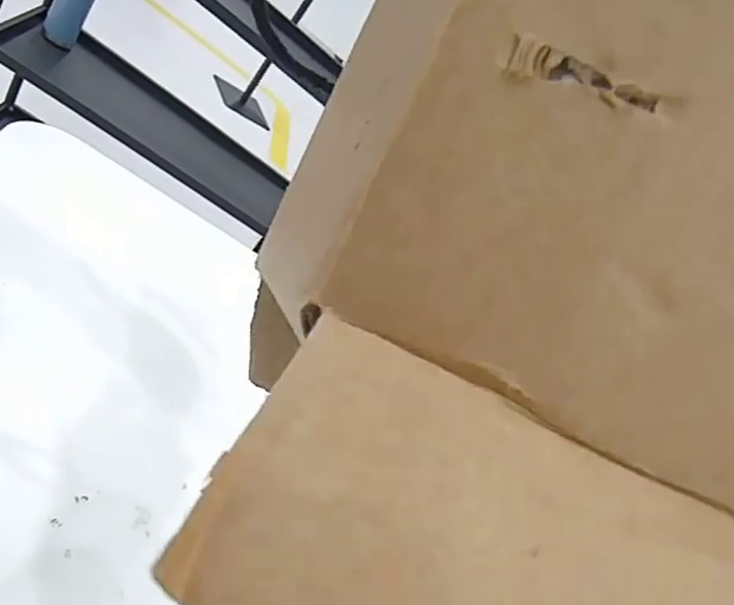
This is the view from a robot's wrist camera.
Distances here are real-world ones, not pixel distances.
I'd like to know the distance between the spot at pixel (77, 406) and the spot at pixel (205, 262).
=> about 8.9 in
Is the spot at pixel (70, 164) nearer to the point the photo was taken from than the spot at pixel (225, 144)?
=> yes
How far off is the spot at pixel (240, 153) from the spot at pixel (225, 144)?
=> about 1.7 in
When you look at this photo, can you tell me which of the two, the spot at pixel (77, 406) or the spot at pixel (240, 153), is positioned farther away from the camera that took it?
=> the spot at pixel (240, 153)
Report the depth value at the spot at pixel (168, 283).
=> about 19.1 in
